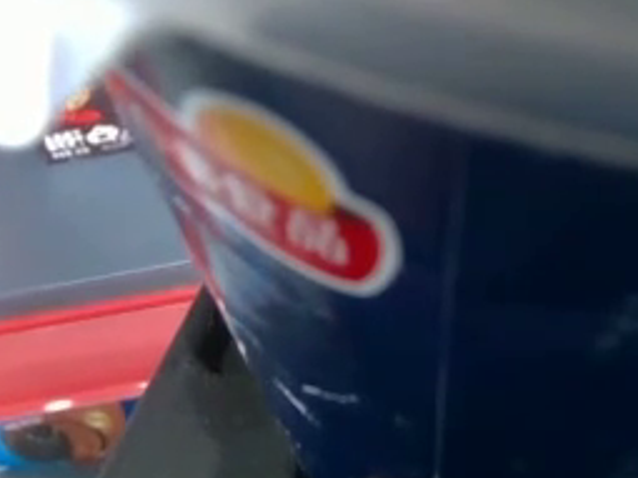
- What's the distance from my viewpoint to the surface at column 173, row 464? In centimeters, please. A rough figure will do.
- 7 centimeters
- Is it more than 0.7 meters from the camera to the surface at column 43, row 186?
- nope
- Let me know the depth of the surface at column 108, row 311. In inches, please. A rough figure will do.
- 12 inches
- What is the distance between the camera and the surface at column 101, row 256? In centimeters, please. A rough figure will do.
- 31 centimeters
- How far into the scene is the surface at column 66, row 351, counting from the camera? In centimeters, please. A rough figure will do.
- 30 centimeters
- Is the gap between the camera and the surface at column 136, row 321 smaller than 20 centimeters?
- nope
